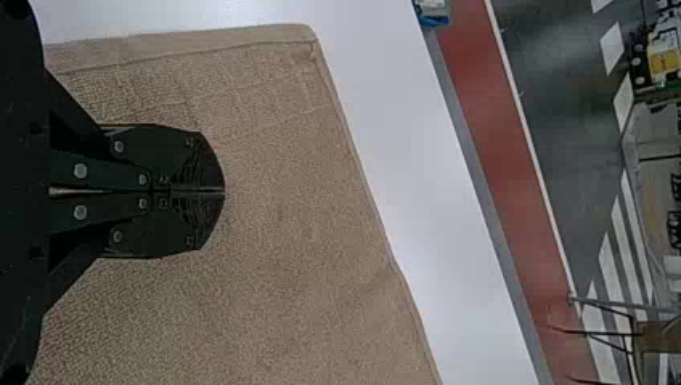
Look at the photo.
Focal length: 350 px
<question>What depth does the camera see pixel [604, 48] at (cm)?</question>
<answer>526.9 centimetres</answer>
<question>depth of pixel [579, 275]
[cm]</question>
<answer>328.3 centimetres</answer>
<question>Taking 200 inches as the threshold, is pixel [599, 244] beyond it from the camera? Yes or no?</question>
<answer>no</answer>
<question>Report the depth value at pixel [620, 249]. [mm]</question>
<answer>4524 millimetres</answer>
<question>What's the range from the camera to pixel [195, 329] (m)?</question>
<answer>0.205 metres</answer>
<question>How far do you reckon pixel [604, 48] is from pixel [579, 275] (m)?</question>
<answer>3.999 metres</answer>
